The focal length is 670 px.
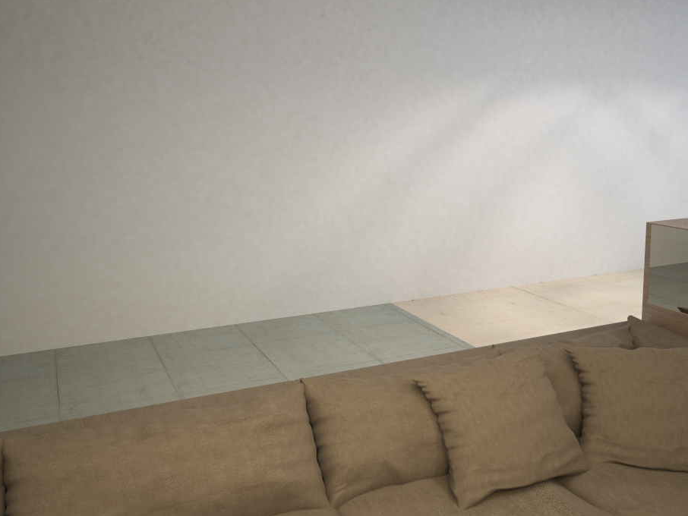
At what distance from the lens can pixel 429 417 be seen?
199 centimetres

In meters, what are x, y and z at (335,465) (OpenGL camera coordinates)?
(-0.02, -0.57, -1.89)

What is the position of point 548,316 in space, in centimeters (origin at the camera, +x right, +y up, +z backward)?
(146, -42, -486)

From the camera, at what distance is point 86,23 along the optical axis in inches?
157

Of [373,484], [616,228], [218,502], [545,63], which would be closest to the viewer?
[218,502]

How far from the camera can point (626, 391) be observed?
210cm

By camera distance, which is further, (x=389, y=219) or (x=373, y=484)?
(x=389, y=219)

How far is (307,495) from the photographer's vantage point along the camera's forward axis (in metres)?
1.84

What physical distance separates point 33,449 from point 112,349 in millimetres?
2698

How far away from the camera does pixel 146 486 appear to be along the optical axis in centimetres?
166

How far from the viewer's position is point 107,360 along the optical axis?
4.07m

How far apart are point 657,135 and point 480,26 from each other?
2.15 m

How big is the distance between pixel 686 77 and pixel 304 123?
3788mm

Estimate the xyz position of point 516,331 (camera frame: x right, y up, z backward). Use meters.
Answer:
(1.14, -0.49, -4.54)

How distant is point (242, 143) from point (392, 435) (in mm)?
3003

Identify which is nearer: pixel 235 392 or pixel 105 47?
pixel 235 392

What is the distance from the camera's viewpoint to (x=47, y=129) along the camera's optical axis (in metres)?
4.01

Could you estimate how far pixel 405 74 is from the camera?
4.93 metres

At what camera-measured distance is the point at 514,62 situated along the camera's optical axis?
531 centimetres

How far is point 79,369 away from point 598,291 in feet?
12.9

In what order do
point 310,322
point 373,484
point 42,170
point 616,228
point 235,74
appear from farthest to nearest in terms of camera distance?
point 616,228 → point 310,322 → point 235,74 → point 42,170 → point 373,484

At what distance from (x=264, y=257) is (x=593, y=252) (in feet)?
10.0

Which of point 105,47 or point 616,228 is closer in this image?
point 105,47
